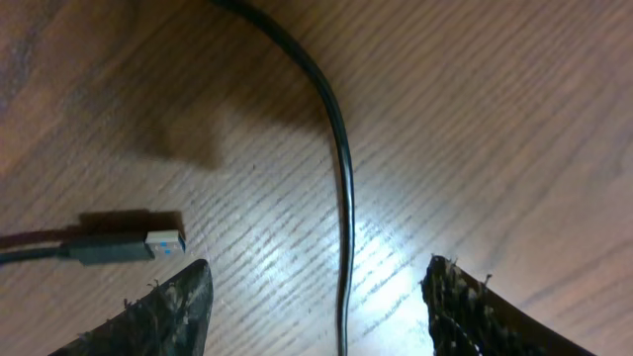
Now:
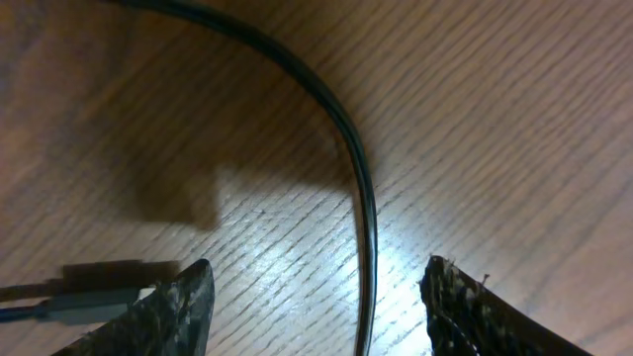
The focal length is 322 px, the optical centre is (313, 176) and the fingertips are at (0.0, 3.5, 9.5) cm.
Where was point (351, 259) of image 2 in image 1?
[332, 213]
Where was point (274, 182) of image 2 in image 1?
[264, 139]
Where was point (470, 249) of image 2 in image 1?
[438, 206]
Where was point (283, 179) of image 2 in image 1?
[272, 137]
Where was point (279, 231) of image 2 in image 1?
[268, 185]
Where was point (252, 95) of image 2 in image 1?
[245, 61]
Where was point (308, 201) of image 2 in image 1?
[293, 158]
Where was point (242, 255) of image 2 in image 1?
[236, 207]
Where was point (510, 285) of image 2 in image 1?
[475, 239]
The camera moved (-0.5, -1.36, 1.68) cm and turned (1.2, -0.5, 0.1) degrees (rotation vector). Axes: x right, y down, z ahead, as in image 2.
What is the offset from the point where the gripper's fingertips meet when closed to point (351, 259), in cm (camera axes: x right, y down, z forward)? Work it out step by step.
Same point in image 1: (332, 213)
Lens distortion: small
Without the rotation = (332, 213) rotated by (-1.2, 0.5, -0.1) degrees = (335, 220)
Parallax in y = 220 - 259 = -39 px
Pixels from centre = 220 - 176 = 44 px
Depth = (focal length * move down - pixels from centre * move ahead) / parallax = (322 * (-1.36) - 44 * 1.68) / (-39) = (-437.92 - 73.92) / (-39) = -511.84 / (-39) = 13.1 cm
Right of the camera = (x - centre x) * depth / focal length = (351 - 313) * 13.1 / 322 = 1.5 cm
Down from the camera = (y - centre y) * depth / focal length = (259 - 176) * 13.1 / 322 = 3.4 cm
From the fingertips = (right, down, depth) - fingertips = (1.5, 3.4, 13.1) - (0.0, 3.5, 9.5) = (1.5, -0.1, 3.6) cm
Between the fingers? no
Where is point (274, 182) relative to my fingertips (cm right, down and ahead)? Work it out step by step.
Same point in image 1: (264, 139)
Lens distortion: small
Without the rotation = (264, 139) rotated by (-1.2, 0.5, -0.1) degrees = (267, 146)
Parallax in y = 146 - 182 = -36 px
Pixels from centre = 146 - 176 = -30 px
Depth = (focal length * move down - pixels from centre * move ahead) / parallax = (322 * (-1.36) - (-30) * 1.68) / (-36) = (-437.92 - (-50.4)) / (-36) = -387.52 / (-36) = 10.8 cm
Right of the camera = (x - centre x) * depth / focal length = (274 - 313) * 10.8 / 322 = -1.3 cm
Down from the camera = (y - centre y) * depth / focal length = (182 - 176) * 10.8 / 322 = 0.2 cm
From the fingertips = (right, down, depth) - fingertips = (-1.3, 0.2, 10.8) - (0.0, 3.5, 9.5) = (-1.3, -3.3, 1.3) cm
Between the fingers? no
